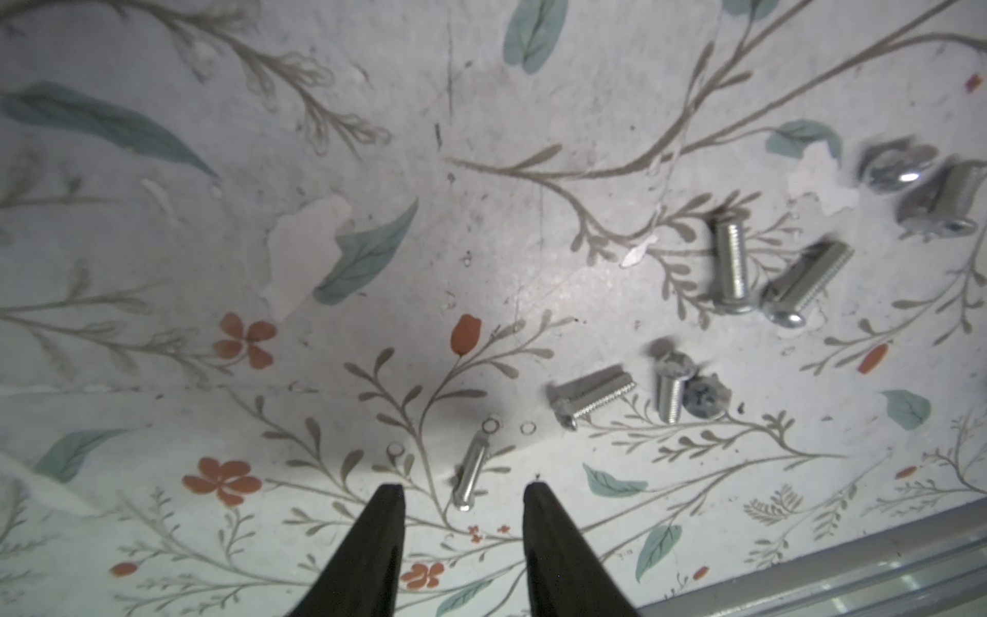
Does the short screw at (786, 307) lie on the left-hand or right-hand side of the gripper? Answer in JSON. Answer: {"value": "right"}
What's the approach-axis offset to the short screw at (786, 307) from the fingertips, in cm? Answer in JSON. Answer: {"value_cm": 2.1}
